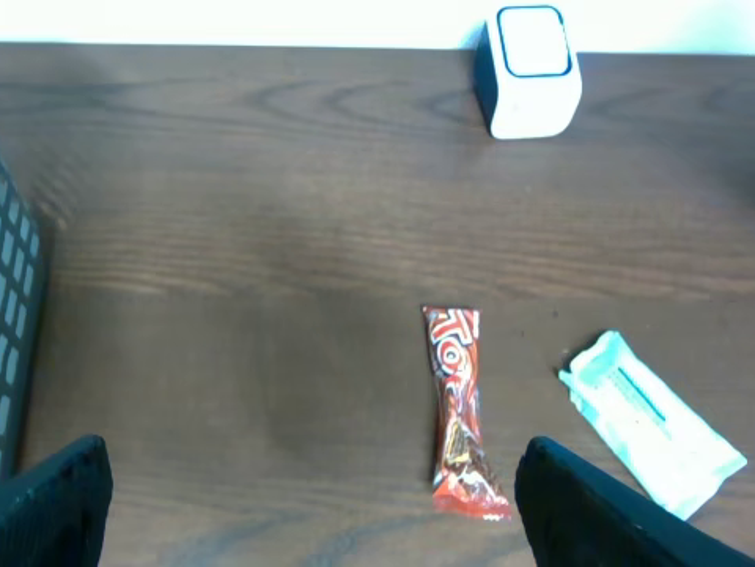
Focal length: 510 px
How far is the teal packet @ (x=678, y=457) in front of your fingers, counting only the gripper's forward direction?
Roughly 20.8cm
Where is the teal packet left-right relative to the gripper fingers, and how far?
Right 27.1cm
